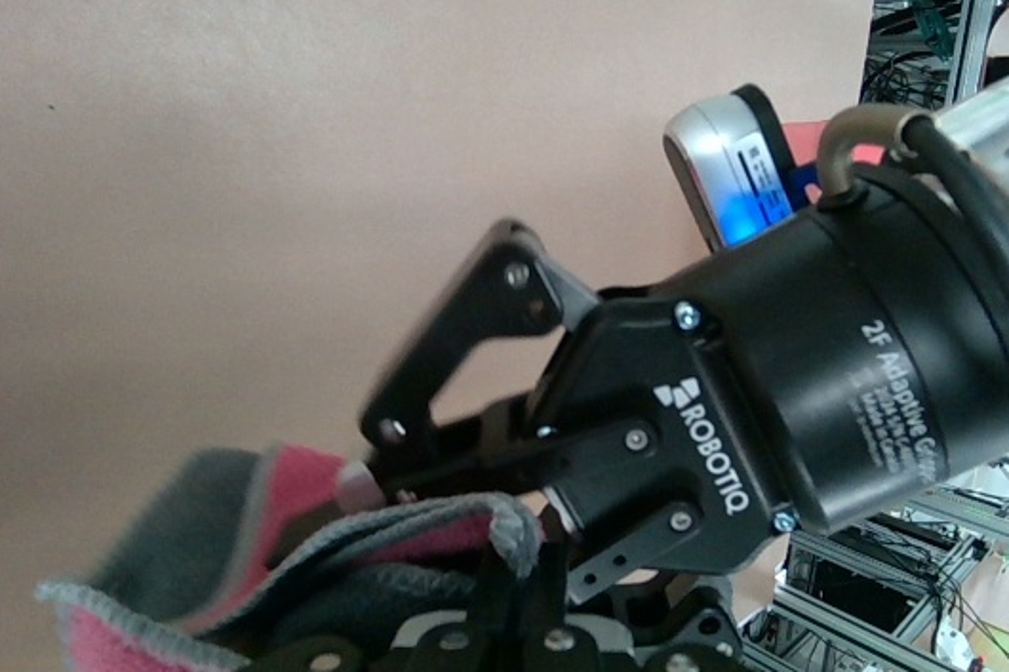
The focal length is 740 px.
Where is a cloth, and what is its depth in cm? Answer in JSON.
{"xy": [191, 596], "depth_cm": 18.0}
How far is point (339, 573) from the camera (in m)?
0.161
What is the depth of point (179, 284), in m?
0.466
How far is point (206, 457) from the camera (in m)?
0.220
